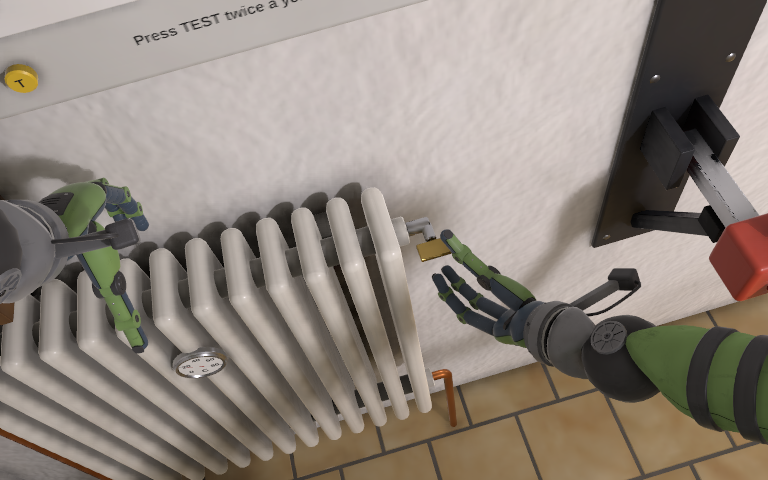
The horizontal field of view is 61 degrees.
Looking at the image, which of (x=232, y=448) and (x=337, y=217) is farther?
(x=232, y=448)

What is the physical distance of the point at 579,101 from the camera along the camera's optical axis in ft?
2.696

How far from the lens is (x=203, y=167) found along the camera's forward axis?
0.746m

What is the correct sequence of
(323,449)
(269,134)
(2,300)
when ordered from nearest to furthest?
1. (2,300)
2. (269,134)
3. (323,449)

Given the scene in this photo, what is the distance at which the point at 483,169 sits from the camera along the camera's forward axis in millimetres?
887

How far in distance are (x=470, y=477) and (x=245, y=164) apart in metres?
1.004

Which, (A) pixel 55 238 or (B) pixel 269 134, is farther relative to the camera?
(B) pixel 269 134

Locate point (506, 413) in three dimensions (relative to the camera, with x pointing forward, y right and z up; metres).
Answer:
(1.525, 0.289, -0.409)

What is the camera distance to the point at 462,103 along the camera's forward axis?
0.770 m

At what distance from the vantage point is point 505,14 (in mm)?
677

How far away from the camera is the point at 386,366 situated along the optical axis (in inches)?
39.37

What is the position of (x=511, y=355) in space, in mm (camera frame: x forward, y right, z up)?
(1501, 296, -268)

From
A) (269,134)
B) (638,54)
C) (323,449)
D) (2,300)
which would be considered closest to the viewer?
(2,300)

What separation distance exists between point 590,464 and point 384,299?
2.256 ft

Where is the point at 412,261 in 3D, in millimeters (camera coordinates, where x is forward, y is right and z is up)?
(1039, 46, -35)

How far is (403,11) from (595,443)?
45.94 inches

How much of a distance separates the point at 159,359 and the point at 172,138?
0.925ft

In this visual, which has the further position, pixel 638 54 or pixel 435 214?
pixel 435 214

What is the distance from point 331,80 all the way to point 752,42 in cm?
54.1

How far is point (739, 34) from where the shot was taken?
778 mm

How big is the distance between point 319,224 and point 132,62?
389mm

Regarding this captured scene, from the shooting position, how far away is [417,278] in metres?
1.089

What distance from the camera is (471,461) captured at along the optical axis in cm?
147.7
